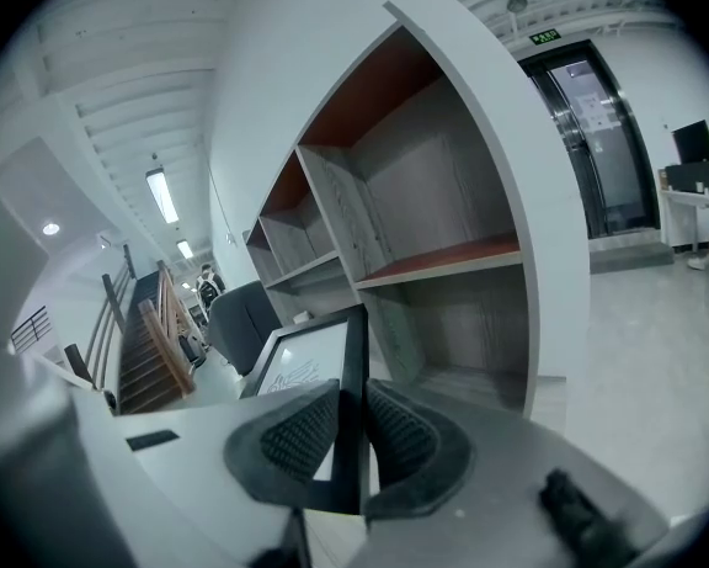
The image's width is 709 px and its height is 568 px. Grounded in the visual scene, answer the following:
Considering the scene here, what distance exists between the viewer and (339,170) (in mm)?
323

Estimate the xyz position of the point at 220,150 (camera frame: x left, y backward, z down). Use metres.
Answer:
(0.966, -1.013, -0.980)

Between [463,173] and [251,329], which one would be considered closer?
[463,173]

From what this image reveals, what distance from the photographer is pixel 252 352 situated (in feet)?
2.788

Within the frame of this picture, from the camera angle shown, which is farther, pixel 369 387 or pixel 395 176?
pixel 395 176

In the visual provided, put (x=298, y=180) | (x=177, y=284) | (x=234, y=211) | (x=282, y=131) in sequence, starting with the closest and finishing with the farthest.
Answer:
(x=298, y=180) < (x=282, y=131) < (x=234, y=211) < (x=177, y=284)

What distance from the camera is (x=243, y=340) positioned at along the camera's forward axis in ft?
2.660

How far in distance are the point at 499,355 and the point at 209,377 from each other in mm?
3094

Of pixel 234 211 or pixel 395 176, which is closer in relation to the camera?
pixel 395 176

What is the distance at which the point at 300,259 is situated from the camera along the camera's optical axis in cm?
57.8

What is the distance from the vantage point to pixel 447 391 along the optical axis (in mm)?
329

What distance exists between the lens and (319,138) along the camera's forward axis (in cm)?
28.3

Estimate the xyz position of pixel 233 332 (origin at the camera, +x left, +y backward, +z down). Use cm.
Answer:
(57.9, -77.7, 22.7)

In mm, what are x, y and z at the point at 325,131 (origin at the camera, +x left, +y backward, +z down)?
(49, -270, -266)

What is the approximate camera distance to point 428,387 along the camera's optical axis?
35.8 centimetres

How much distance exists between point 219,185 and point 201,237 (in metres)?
2.902

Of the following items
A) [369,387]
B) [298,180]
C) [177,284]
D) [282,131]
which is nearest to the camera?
[369,387]

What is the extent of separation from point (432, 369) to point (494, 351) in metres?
0.154

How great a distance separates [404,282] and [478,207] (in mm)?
209

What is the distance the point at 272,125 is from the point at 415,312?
74.9cm

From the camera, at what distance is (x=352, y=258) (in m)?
0.319

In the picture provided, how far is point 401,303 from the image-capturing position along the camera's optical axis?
38.9 centimetres

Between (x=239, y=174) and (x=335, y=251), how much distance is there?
3.386 ft
